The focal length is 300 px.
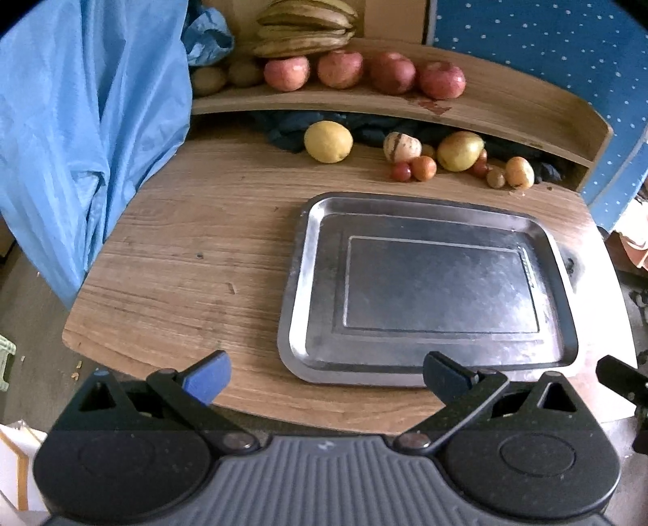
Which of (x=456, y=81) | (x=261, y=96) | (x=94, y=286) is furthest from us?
(x=261, y=96)

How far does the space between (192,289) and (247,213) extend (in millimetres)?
108

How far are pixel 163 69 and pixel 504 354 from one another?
20.43 inches

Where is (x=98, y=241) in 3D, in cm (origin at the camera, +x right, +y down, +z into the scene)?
(-29.1, -4.7, 30.1)

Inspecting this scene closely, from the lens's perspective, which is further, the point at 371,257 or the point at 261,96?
the point at 261,96

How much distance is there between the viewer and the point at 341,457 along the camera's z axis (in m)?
0.055

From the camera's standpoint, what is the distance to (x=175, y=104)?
0.334 m

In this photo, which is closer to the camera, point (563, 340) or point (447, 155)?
point (563, 340)

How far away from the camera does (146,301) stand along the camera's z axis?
270 millimetres

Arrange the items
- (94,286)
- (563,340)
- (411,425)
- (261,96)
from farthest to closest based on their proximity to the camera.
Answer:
1. (261,96)
2. (94,286)
3. (563,340)
4. (411,425)

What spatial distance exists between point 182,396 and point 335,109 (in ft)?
1.233

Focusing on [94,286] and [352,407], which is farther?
[94,286]

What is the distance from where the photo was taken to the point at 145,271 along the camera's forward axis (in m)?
0.290

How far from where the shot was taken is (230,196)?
13.59 inches

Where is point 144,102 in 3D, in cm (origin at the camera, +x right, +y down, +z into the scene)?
(-23.8, -23.0, 28.9)

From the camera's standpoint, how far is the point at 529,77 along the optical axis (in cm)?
30.6

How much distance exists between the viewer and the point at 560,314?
9.66 inches

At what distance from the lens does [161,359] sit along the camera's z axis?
238mm

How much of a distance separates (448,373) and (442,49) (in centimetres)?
44.4

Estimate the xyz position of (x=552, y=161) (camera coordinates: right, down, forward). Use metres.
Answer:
(0.343, -0.178, 0.334)

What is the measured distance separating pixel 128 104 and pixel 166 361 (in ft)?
1.089

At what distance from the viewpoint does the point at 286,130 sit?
0.377 meters

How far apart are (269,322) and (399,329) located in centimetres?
11.3
